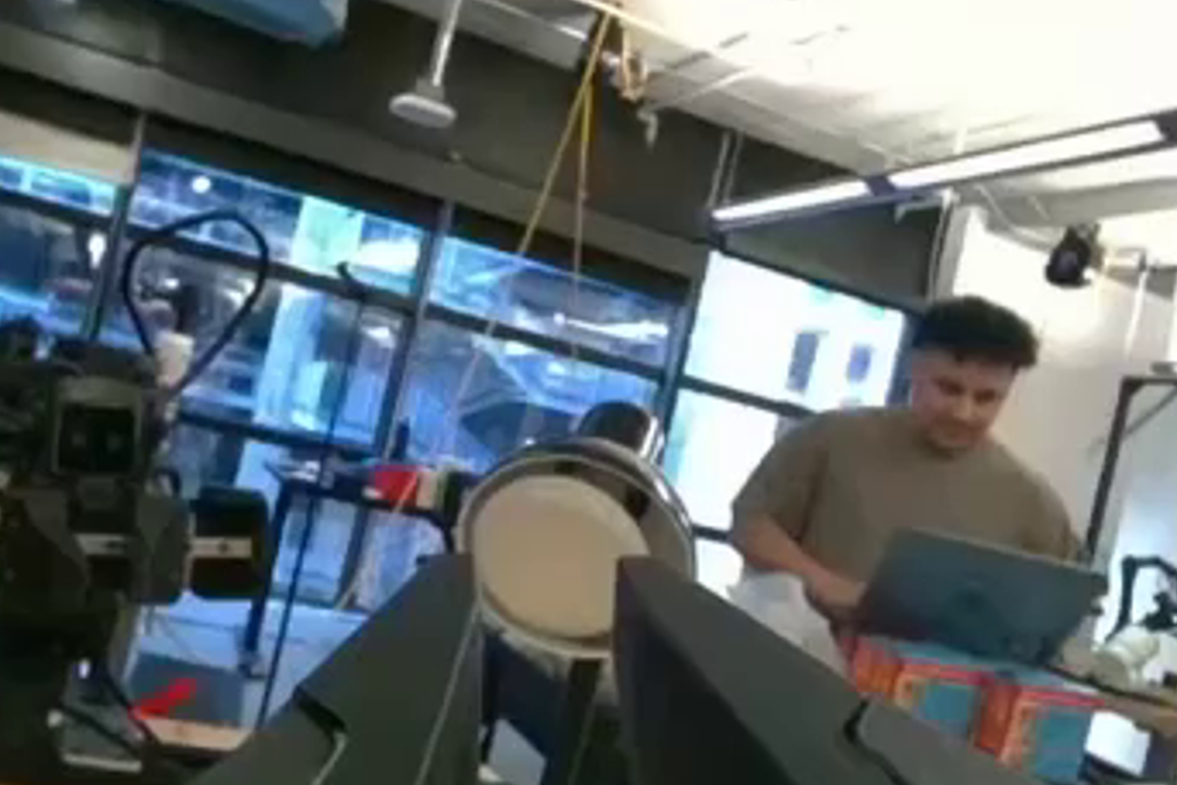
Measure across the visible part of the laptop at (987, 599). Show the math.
True size ~ 32.2 cm
Opposite edges: (873, 577), (1083, 619)
Size in the image = sqrt((1083 - 873)**2 + (619 - 577)**2) = 214 px
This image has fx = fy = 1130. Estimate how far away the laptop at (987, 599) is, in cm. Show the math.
Depth = focal length * true size / size in the image = 1130 * 32.2 / 214 = 170.0 cm
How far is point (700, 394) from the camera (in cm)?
518.7
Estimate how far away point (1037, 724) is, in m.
1.58
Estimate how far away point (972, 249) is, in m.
5.04
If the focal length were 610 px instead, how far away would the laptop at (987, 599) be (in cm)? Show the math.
Depth = focal length * true size / size in the image = 610 * 32.2 / 214 = 91.8 cm
